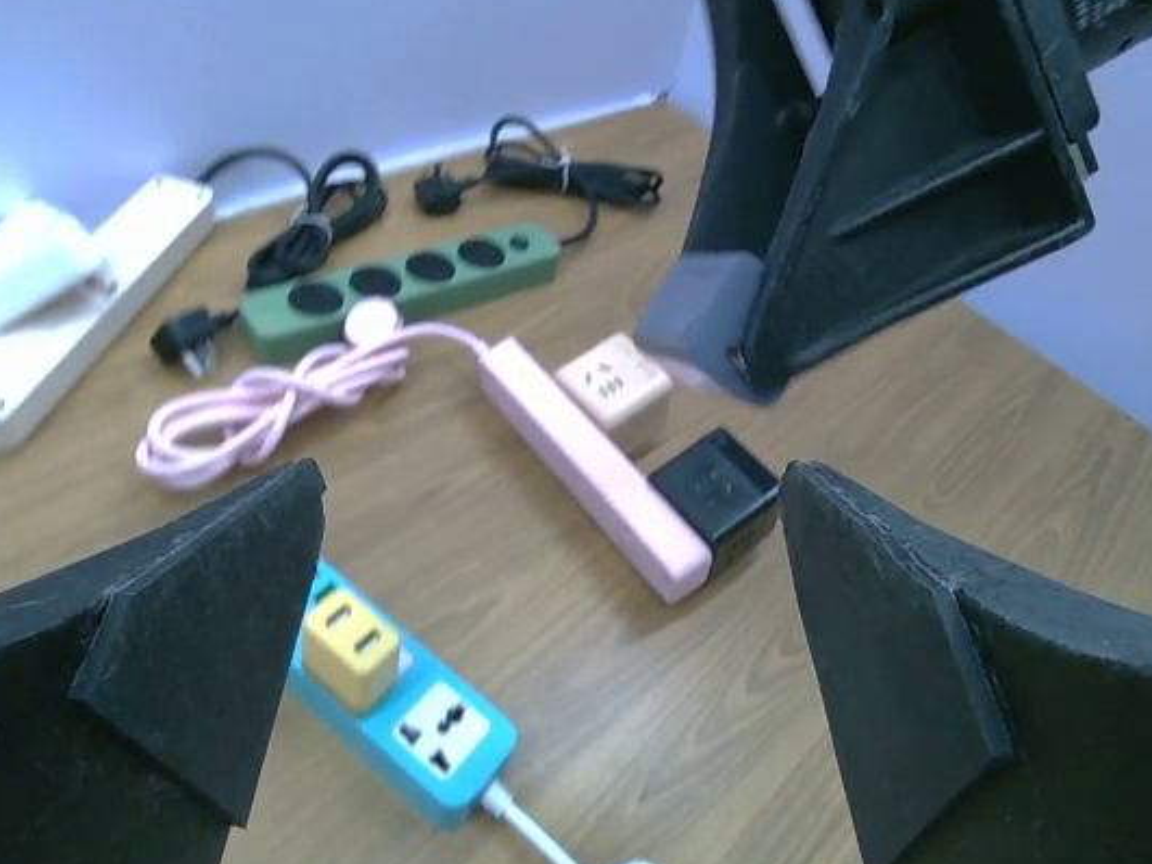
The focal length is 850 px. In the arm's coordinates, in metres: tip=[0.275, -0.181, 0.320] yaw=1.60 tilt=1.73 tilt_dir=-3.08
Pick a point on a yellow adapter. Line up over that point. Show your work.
Yellow adapter: pixel (350, 652)
Where the gripper would land: below the image
Gap right in the image ≈ -0.050 m
Gap up in the image ≈ 0.091 m
Image right, in the arm's axes = (cos(yaw), sin(yaw)) = (cos(1.60), sin(1.60)) = (-0.029, 1.000)
Image up, in the arm's axes = (-sin(yaw), cos(yaw)) = (-1.000, -0.029)
Move = gap right · image right + gap up · image up = -0.050 · (-0.029, 1.000) + 0.091 · (-1.000, -0.029) = (-0.090, -0.053) m
Goal = tip + move = (0.275, -0.181) + (-0.090, -0.053) = (0.185, -0.234) m
Length of the move = √((-0.090)² + (-0.053)²) = 0.104 m
Lined up already (within 0.02 m)? 0.104 ≥ 0.02, so no
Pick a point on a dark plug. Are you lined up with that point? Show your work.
Dark plug: pixel (185, 337)
Where the gripper would land: below the image
Gap right in the image ≈ -0.194 m
Gap up in the image ≈ 0.309 m
Image right, in the arm's axes = (cos(yaw), sin(yaw)) = (cos(1.60), sin(1.60)) = (-0.029, 1.000)
Image up, in the arm's axes = (-sin(yaw), cos(yaw)) = (-1.000, -0.029)
Move = gap right · image right + gap up · image up = -0.194 · (-0.029, 1.000) + 0.309 · (-1.000, -0.029) = (-0.303, -0.203) m
Goal = tip + move = (0.275, -0.181) + (-0.303, -0.203) = (-0.028, -0.384) m
Length of the move = √((-0.303)² + (-0.203)²) = 0.365 m
Lined up (within 0.02 m)? 0.365 ≥ 0.02, so no
